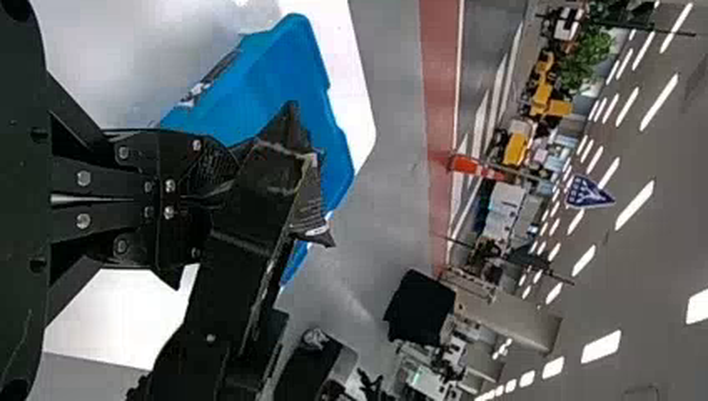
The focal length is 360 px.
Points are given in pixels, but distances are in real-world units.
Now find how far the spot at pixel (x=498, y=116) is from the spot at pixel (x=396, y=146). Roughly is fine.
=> ~15 feet
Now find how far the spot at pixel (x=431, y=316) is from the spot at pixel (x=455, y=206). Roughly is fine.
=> ~7 feet
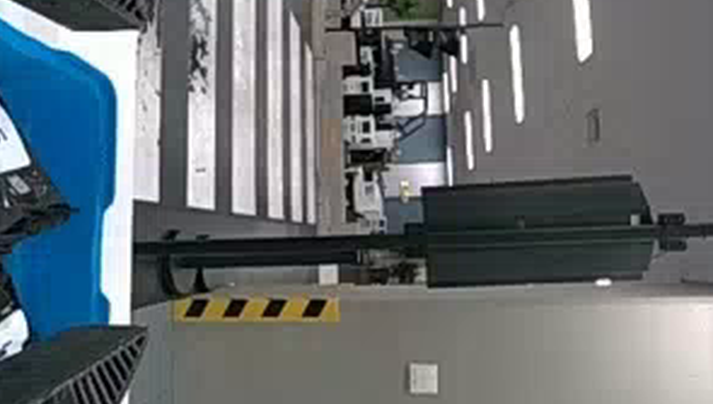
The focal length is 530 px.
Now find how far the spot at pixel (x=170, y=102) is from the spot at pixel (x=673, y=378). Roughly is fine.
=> ~8 feet
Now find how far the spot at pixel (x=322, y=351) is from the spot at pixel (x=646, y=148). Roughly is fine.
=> ~8 feet
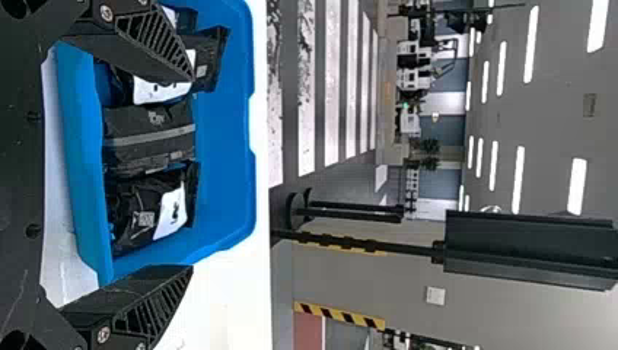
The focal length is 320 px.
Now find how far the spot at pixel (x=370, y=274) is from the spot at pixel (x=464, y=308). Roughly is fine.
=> ~2 feet
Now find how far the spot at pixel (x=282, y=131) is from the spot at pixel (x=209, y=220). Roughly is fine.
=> ~7 feet
